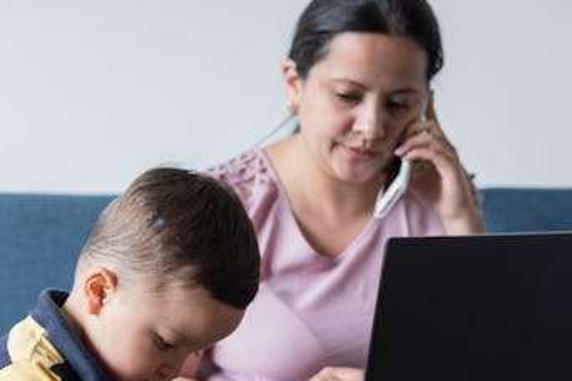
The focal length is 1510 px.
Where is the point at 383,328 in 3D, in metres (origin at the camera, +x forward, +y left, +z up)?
(1.65, -0.11, -0.15)

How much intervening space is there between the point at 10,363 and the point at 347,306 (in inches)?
27.6

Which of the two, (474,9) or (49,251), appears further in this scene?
(474,9)

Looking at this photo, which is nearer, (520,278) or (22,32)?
(520,278)

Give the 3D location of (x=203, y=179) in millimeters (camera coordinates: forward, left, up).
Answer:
(1460, 80, 11)

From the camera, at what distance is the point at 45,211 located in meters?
2.39

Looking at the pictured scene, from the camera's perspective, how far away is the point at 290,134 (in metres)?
2.34

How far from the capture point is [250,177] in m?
2.09

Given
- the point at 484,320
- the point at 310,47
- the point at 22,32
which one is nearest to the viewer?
the point at 484,320

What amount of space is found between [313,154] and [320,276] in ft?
0.55

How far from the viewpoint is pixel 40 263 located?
7.71 ft

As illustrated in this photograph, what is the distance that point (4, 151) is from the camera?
2633mm

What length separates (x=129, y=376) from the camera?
1.44 meters

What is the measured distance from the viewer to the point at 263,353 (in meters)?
1.97

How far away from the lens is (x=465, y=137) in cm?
281

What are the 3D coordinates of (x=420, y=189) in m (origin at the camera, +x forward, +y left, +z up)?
(2.12, -0.19, 0.00)

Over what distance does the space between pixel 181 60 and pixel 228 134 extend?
15cm

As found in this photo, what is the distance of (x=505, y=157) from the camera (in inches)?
111

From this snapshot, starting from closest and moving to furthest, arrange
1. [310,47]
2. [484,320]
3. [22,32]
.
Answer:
1. [484,320]
2. [310,47]
3. [22,32]

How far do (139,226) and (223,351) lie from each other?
62 cm

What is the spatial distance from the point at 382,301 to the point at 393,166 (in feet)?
1.73

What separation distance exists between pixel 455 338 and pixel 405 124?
44 centimetres

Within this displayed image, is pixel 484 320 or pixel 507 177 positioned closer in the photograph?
pixel 484 320
